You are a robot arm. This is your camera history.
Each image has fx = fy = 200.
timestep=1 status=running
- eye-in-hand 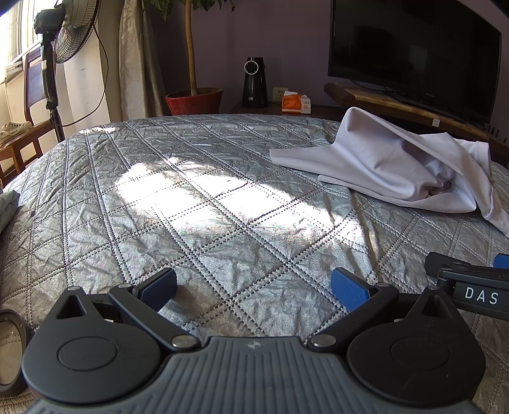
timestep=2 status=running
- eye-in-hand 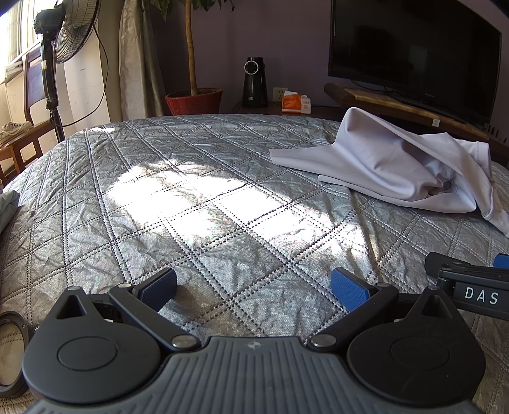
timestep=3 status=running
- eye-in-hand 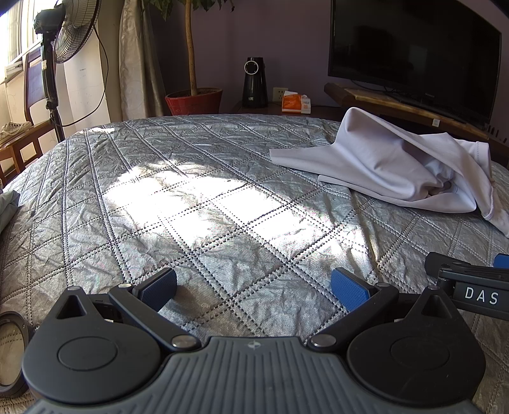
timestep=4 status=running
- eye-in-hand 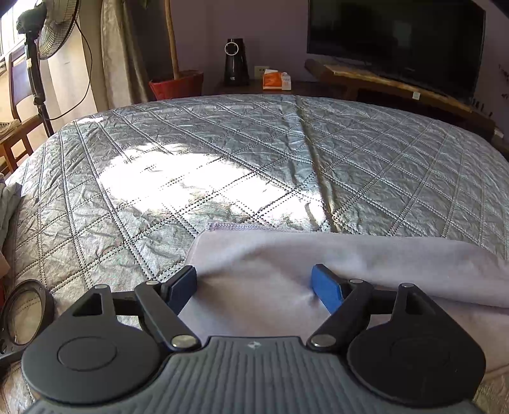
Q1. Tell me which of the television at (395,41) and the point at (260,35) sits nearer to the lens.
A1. Out of the television at (395,41) and the point at (260,35), closest to the camera is the television at (395,41).

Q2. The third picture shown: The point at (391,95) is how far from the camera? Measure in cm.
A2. Measured from the camera, the point at (391,95) is 86.2 cm away.

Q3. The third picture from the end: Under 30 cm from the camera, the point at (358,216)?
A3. yep

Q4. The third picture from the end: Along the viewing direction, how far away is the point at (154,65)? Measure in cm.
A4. From the lens, the point at (154,65) is about 77.1 cm away.

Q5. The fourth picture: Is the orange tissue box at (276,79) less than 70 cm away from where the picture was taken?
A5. nope

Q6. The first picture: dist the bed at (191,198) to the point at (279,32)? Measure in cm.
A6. The straight-line distance between the bed at (191,198) and the point at (279,32) is 118.3 cm.

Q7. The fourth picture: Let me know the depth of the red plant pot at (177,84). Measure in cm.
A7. The distance between the camera and the red plant pot at (177,84) comes out to 82.0 cm.

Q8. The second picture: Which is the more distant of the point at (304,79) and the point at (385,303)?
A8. Of the point at (304,79) and the point at (385,303), the one with the larger depth is the point at (304,79).

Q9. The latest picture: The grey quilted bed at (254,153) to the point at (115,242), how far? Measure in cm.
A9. The distance separating the grey quilted bed at (254,153) and the point at (115,242) is roughly 18.7 cm.

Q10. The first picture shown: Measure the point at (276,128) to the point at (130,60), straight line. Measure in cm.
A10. Measured in 3D, the distance from the point at (276,128) to the point at (130,60) is 87.3 cm.

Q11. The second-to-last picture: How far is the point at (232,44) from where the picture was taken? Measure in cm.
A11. The point at (232,44) lies at roughly 102.3 cm from the camera.

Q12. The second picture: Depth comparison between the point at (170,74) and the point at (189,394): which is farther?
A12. Between the point at (170,74) and the point at (189,394), the object deeper in the scene is the point at (170,74).

